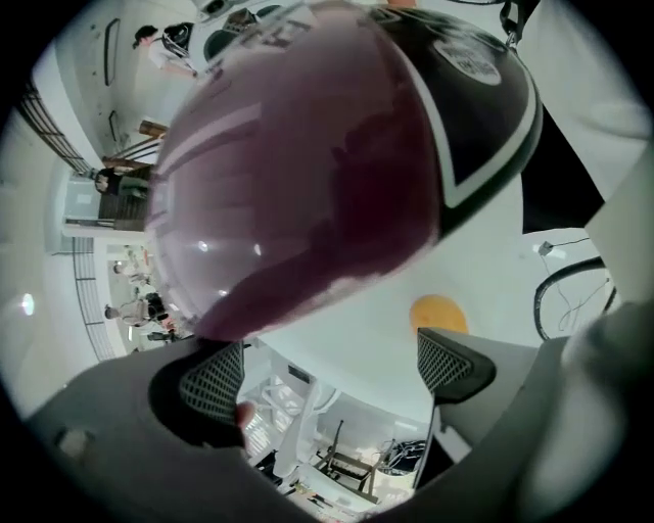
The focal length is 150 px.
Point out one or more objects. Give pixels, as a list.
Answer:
- purple lid (306,164)

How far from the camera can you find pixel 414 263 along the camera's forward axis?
0.210 meters

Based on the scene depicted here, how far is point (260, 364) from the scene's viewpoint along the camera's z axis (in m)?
1.003

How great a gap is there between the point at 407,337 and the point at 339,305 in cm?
12.7

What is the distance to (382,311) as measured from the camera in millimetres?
234

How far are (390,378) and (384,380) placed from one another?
0.013m

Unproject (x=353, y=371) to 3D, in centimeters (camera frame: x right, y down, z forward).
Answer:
(4.9, 22.4, 26.1)

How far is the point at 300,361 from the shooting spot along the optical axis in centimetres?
33.2

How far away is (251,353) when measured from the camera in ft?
3.534

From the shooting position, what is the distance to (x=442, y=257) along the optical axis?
191 millimetres

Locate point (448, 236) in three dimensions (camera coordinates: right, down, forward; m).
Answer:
(0.169, -0.030, 0.184)

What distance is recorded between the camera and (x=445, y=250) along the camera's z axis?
0.190m

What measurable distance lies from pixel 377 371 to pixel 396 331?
0.302 feet

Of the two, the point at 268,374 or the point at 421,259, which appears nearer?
the point at 421,259

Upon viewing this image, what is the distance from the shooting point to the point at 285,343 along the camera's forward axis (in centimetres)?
35.8

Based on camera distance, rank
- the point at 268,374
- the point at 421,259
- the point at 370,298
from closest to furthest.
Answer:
the point at 421,259
the point at 370,298
the point at 268,374

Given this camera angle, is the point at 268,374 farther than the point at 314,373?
Yes

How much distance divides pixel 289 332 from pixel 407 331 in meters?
0.264
